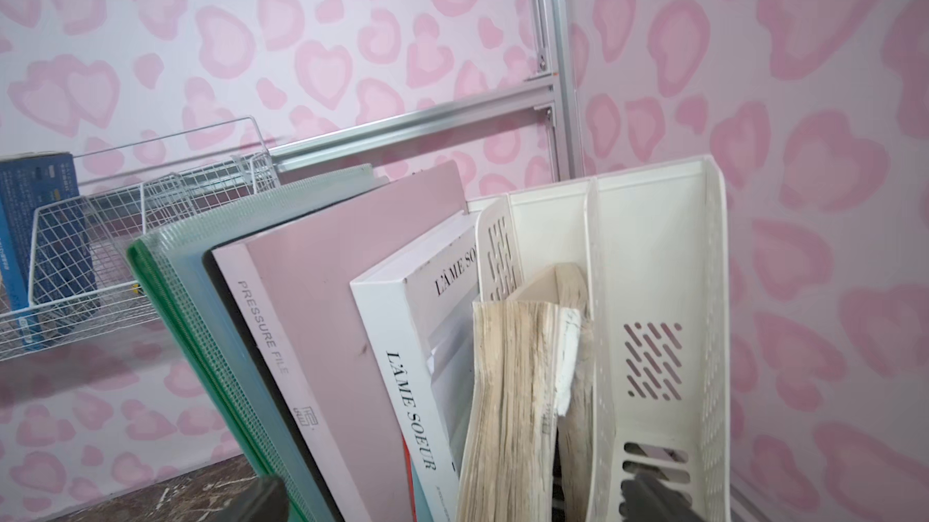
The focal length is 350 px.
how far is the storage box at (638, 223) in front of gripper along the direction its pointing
About 233 millimeters
